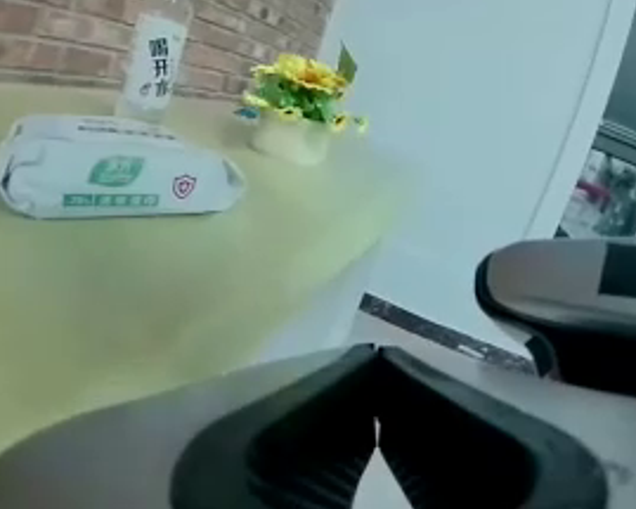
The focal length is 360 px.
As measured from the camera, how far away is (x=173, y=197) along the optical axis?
0.271 m

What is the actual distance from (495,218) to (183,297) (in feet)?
4.271

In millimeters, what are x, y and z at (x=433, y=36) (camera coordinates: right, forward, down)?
(424, 1128, -808)

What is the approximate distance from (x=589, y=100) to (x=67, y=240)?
1.476 meters

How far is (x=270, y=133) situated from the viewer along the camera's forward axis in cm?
53.4

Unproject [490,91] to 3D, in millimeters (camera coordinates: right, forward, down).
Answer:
(628, 1116, -584)

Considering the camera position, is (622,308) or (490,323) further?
(490,323)

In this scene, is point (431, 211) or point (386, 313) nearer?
point (431, 211)

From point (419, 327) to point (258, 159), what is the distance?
1.223 m

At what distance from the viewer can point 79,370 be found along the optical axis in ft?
0.477

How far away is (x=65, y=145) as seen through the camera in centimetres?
21.1

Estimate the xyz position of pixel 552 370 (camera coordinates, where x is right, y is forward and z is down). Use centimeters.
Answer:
(8.8, 12.3, 4.9)

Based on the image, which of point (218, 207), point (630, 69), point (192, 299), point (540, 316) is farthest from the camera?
point (630, 69)

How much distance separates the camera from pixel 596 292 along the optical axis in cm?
9.5

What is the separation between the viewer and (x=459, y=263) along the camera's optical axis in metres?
1.370

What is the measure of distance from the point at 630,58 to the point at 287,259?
1.844 meters

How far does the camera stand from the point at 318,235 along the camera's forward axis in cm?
34.4

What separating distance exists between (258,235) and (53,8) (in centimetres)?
59.5

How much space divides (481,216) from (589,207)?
67.2cm

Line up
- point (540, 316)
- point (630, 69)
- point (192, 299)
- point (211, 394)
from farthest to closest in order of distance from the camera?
1. point (630, 69)
2. point (192, 299)
3. point (540, 316)
4. point (211, 394)

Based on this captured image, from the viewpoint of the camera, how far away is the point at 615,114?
1.198 meters

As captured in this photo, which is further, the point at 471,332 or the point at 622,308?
the point at 471,332

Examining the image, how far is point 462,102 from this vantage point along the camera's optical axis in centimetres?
117.1
